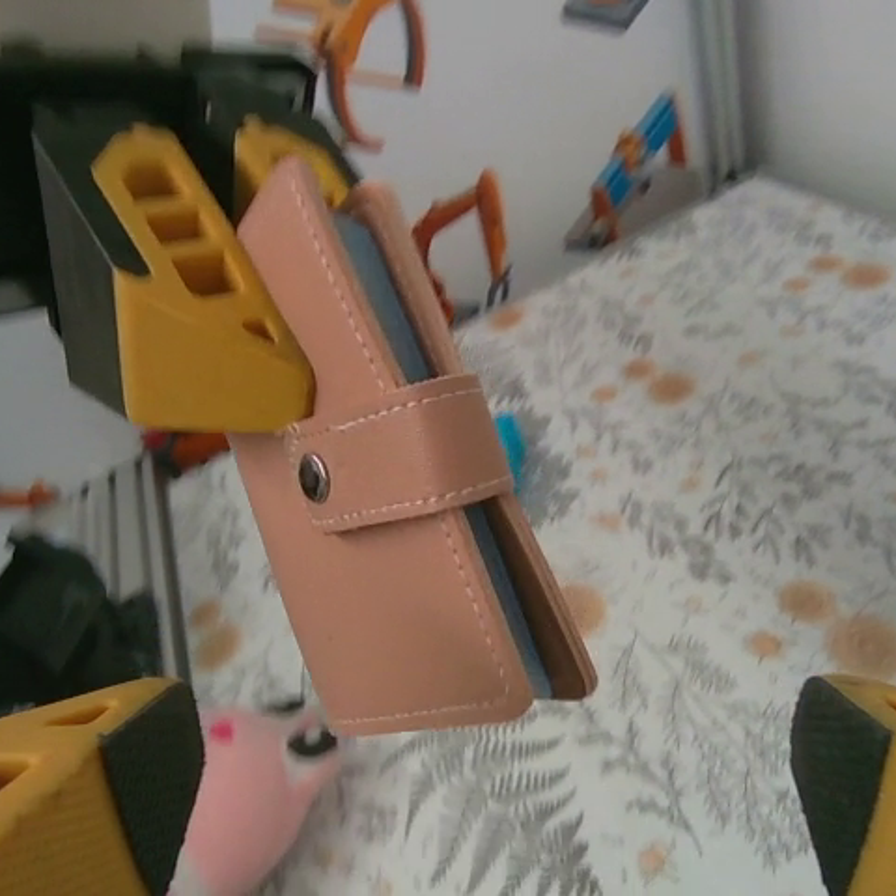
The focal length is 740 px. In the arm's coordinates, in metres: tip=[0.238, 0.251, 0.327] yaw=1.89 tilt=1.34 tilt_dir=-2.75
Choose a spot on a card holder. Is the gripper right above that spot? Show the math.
Card holder: pixel (413, 577)
Where the gripper would land: below the picture
Error right in the picture ≈ -0.019 m
Error up in the picture ≈ 0.037 m
Picture right, in the arm's axes = (cos(yaw), sin(yaw)) = (cos(1.89), sin(1.89)) = (-0.314, 0.949)
Picture up, in the arm's axes = (-sin(yaw), cos(yaw)) = (-0.949, -0.314)
Move = error right * picture right + error up * picture up = -0.019 * (-0.314, 0.949) + 0.037 * (-0.949, -0.314) = (-0.029, -0.030) m
Goal = tip + move = (0.238, 0.251) + (-0.029, -0.030) = (0.209, 0.221) m
Distance to move = sqrt((-0.029)^2 + (-0.030)^2) = 0.042 m
Lined up (within 0.02 m)? 0.042 >= 0.02, so no
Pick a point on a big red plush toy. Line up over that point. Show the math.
Big red plush toy: pixel (269, 760)
Where the gripper would land: below the picture
Error right in the picture ≈ -0.195 m
Error up in the picture ≈ 0.138 m
Picture right, in the arm's axes = (cos(yaw), sin(yaw)) = (cos(1.89), sin(1.89)) = (-0.314, 0.949)
Picture up, in the arm's axes = (-sin(yaw), cos(yaw)) = (-0.949, -0.314)
Move = error right * picture right + error up * picture up = -0.195 * (-0.314, 0.949) + 0.138 * (-0.949, -0.314) = (-0.070, -0.228) m
Goal = tip + move = (0.238, 0.251) + (-0.070, -0.228) = (0.168, 0.023) m
Distance to move = sqrt((-0.070)^2 + (-0.228)^2) = 0.239 m
Lined up before moving (within 0.02 m)? 0.239 >= 0.02, so no
